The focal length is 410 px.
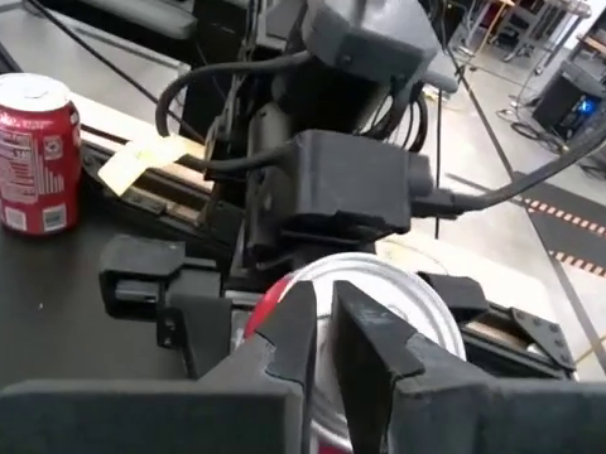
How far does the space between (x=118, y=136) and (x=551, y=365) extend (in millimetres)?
527

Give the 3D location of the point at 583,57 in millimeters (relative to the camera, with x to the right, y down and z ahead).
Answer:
(2950, -1788, 4414)

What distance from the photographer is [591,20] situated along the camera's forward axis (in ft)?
15.054

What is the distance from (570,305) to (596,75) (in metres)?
3.206

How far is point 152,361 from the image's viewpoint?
0.988 ft

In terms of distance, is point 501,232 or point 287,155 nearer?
point 287,155

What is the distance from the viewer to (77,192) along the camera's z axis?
0.347 m

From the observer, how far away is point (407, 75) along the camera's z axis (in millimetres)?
177

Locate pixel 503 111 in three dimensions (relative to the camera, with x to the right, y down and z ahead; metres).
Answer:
(2.051, -1.188, 4.286)

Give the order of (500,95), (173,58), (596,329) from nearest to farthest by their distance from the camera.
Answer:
(173,58) < (596,329) < (500,95)

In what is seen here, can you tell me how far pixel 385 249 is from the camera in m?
0.469

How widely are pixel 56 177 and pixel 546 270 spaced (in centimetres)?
251.8

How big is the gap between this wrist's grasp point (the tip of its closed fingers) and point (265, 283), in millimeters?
83

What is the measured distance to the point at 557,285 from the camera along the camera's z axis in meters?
2.226

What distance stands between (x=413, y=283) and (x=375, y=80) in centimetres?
9.8

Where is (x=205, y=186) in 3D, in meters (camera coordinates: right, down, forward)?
(-0.107, -0.045, 0.440)

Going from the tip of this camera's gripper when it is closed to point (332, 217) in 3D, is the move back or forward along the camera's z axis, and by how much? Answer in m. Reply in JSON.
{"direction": "forward", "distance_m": 0.039}

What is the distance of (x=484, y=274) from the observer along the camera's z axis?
1.693ft

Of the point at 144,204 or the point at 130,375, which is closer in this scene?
the point at 130,375

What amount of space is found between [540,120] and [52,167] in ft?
15.380

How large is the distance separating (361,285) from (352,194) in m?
0.041

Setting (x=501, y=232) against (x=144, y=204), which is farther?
(x=501, y=232)

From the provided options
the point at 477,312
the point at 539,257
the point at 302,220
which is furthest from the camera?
the point at 539,257

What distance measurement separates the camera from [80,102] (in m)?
0.513

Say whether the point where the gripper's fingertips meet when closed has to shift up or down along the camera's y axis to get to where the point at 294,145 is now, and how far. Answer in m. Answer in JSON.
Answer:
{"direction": "up", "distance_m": 0.050}

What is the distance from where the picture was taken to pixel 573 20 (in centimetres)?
469.8

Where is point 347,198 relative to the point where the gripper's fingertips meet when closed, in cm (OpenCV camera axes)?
(1.1, -2.9, 3.9)
